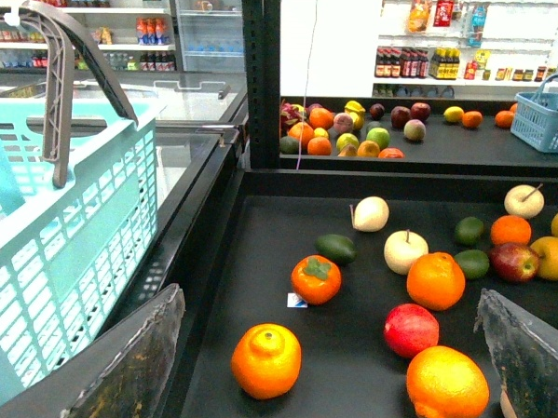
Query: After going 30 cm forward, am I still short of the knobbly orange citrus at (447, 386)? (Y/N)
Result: N
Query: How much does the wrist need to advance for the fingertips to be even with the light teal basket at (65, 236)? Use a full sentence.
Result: The remaining forward travel before the fingers are even with the light teal basket at (65, 236) is 0.166 m.
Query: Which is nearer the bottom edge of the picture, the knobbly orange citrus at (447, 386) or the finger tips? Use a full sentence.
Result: The knobbly orange citrus at (447, 386) is nearer the bottom of the picture than the finger tips.
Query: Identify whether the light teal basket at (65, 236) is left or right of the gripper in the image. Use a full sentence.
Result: Relative to my fingers, the light teal basket at (65, 236) is on my left.
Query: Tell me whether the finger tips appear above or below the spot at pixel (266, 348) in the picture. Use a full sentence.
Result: The finger tips appear above the spot at pixel (266, 348) in the picture.
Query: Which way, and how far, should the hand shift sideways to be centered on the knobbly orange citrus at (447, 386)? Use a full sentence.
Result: The sideways correction needed to align the end effector with the knobbly orange citrus at (447, 386) is 0.172 m right.
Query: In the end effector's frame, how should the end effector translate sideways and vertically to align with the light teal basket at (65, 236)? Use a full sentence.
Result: The in-plane displacement from the gripper axis to the light teal basket at (65, 236) amounts to 0.189 m left and 0.084 m down.
